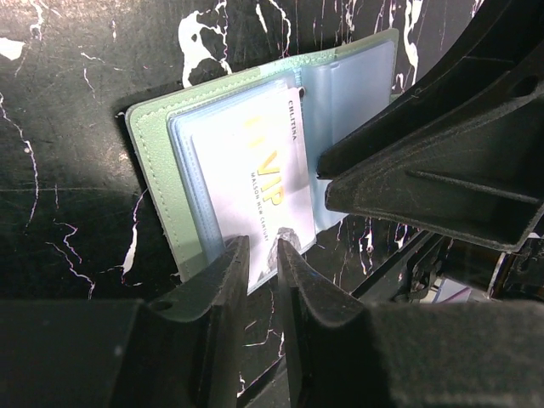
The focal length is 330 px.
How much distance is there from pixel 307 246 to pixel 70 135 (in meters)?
0.127

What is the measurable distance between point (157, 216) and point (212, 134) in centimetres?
3.7

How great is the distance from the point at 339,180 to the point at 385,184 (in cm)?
1.9

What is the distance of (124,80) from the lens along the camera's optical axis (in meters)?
0.108

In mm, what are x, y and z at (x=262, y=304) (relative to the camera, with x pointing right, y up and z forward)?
(-2, -57, 193)

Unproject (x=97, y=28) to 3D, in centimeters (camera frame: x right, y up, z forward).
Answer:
(-5.0, 5.3, 9.8)

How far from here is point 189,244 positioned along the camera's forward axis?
0.137 meters

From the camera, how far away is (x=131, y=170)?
0.385ft

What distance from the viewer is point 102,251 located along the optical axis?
0.118m

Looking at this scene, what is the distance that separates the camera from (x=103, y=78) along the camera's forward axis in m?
0.103

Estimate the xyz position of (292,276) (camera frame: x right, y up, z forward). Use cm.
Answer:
(0.8, -2.0, 9.7)

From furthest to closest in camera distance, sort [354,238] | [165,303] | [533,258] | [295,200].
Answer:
[533,258] → [354,238] → [295,200] → [165,303]

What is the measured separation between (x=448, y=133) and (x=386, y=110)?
4.4cm

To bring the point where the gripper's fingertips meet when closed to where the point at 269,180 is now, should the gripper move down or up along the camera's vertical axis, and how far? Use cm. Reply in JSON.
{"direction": "up", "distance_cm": 3.0}

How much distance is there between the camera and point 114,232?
0.119 metres

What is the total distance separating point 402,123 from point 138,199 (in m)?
0.124

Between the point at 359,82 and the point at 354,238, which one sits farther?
the point at 354,238

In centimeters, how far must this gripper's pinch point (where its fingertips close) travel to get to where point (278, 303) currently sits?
6.8

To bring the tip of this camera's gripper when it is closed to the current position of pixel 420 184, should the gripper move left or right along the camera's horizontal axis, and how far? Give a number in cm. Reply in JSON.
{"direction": "right", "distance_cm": 6.7}

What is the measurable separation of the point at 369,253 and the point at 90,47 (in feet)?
0.789

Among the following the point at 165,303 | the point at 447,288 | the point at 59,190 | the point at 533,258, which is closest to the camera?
the point at 165,303

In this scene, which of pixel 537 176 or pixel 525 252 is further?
pixel 525 252

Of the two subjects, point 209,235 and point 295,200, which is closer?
point 209,235

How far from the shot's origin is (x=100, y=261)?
0.389 ft

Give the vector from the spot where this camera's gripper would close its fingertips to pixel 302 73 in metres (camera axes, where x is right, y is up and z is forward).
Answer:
(0.018, 0.078, 0.001)

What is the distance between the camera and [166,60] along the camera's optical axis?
115 millimetres

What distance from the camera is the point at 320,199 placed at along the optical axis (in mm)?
180
